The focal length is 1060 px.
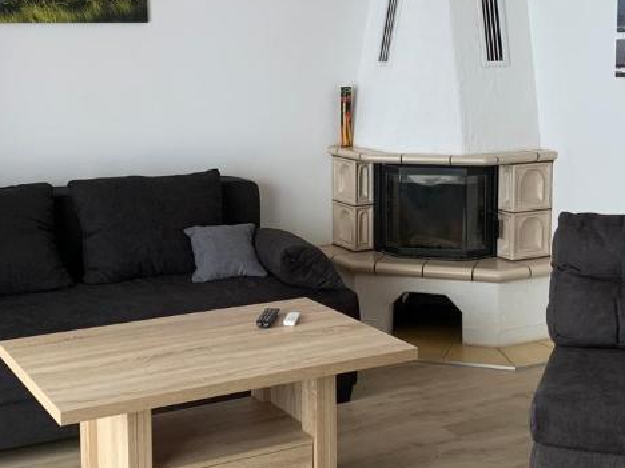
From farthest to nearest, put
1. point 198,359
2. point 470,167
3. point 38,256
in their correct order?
1. point 470,167
2. point 38,256
3. point 198,359

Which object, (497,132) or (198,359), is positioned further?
(497,132)

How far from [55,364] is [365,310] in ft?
7.72

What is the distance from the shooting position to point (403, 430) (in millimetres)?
4107

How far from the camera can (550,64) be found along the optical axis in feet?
16.7

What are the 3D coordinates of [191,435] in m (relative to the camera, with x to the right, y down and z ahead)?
(-0.38, 0.63, 3.32)

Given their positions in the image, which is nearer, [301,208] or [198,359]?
[198,359]

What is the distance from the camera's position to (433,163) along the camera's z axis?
16.5 feet

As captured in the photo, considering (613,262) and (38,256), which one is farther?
(38,256)

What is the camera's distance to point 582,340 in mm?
3563

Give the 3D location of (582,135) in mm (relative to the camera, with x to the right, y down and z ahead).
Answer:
(1255, -461, 4935)

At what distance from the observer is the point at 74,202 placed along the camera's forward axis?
4529 mm

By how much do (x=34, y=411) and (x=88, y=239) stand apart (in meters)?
0.93

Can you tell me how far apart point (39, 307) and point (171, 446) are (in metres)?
1.09

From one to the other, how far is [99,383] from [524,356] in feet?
8.42

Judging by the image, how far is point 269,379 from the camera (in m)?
2.98

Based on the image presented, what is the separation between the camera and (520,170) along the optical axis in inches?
200

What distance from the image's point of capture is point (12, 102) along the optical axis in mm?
4628

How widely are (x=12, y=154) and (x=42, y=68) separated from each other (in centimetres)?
40

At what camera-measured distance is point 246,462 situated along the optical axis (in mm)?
3175

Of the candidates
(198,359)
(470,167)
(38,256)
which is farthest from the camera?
(470,167)

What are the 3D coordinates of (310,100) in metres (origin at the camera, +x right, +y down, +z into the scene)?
(-0.01, -0.67, 5.32)

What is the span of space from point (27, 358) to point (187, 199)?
1656 mm
